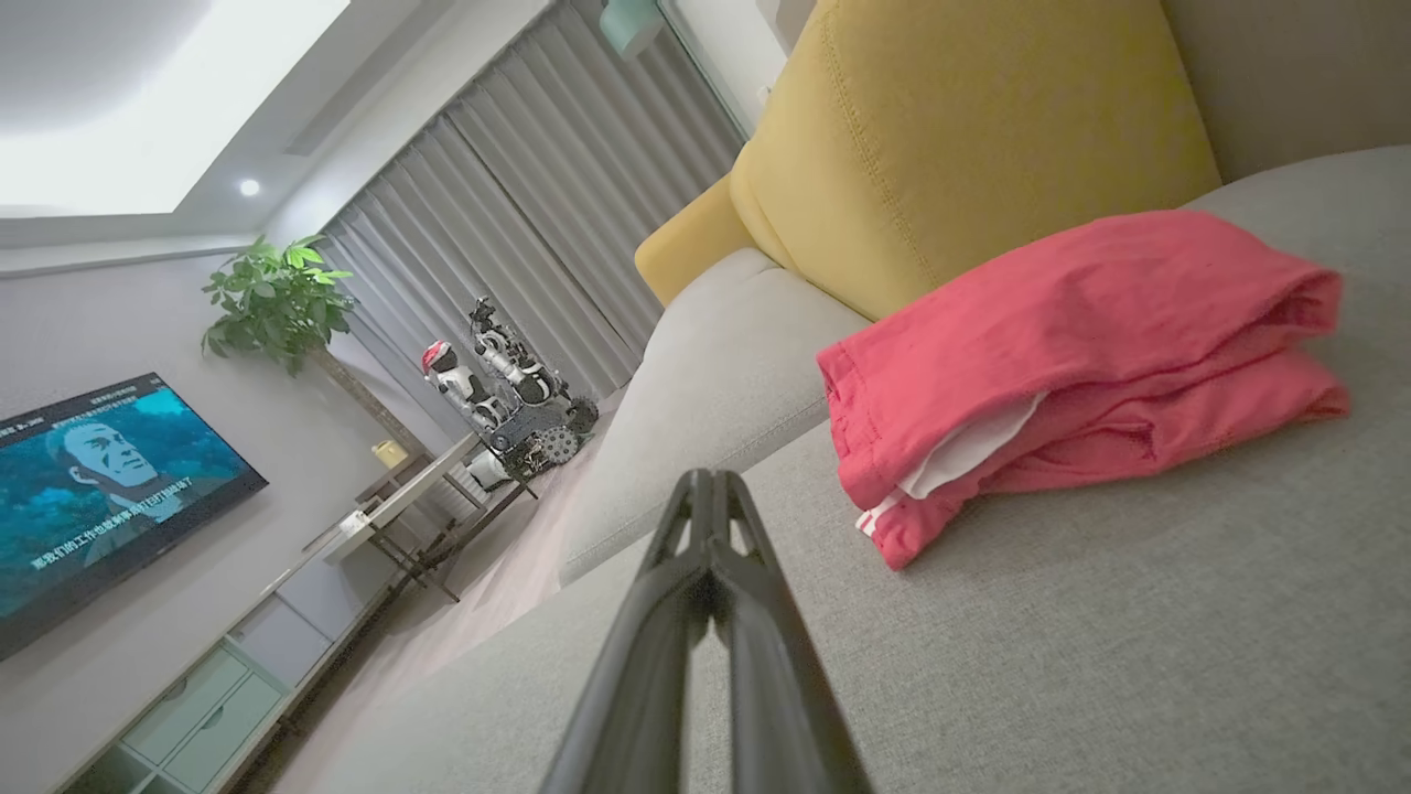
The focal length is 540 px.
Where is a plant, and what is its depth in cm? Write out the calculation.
Pixel: (281, 303)
Edge pixels: (211, 303), (352, 306)
Span in the image = √((352 − 211)² + (306 − 303)²) = 141 px
Real span ≈ 73.5 cm
Distance from the camera = focal length × real span ÷ span in the image = 540 × 73.5 ÷ 141 = 281.5 cm
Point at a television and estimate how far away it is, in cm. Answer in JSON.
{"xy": [98, 484], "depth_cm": 197.3}
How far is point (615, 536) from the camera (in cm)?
70.5
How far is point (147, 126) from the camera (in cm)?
220.8
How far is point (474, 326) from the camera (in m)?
2.961
